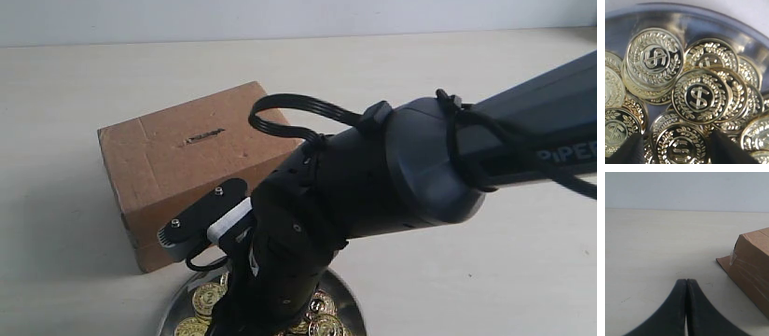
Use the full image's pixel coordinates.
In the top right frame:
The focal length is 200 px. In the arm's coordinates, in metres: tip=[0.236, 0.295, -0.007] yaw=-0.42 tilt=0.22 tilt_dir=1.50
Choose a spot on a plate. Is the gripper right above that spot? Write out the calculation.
Plate: pixel (605, 33)
Going straight down, the gripper lands at: (676, 142)
Error right in the image ≈ -0.045 m
Error up in the image ≈ 0.066 m
Image right, in the arm's axes = (cos(yaw), sin(yaw)) = (cos(-0.42), sin(-0.42)) = (0.913, -0.408)
Image up, in the arm's axes = (-sin(yaw), cos(yaw)) = (0.408, 0.913)
Move = error right × image right + error up × image up = -0.045 × (0.913, -0.408) + 0.066 × (0.408, 0.913) = (-0.014, 0.079) m
Target = tip + move = (0.236, 0.295) + (-0.014, 0.079) = (0.222, 0.374) m
Distance to move = √((-0.014)² + 0.079²) = 0.080 m
Lined up (within 0.02 m)? 0.080 ≥ 0.02, so no
